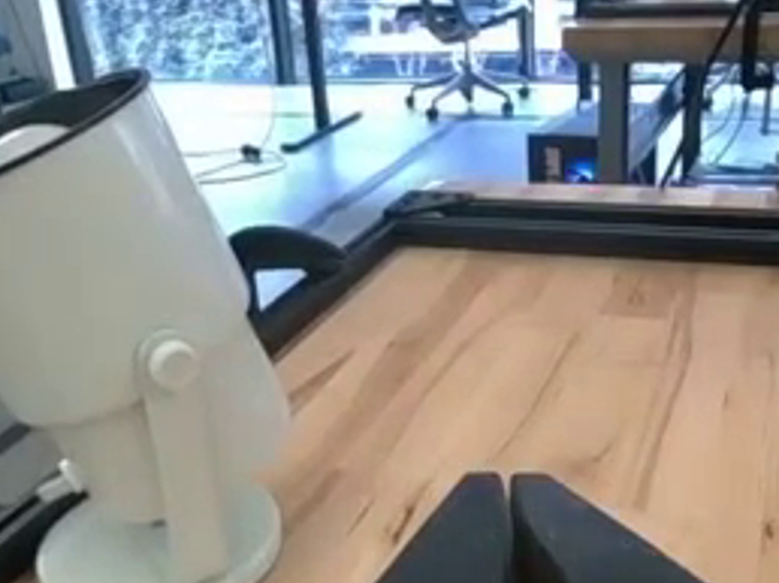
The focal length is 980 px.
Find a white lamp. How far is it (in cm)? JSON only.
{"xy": [46, 222], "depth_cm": 32.2}
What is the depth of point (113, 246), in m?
0.333
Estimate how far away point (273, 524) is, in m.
0.429
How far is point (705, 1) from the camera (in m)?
1.974
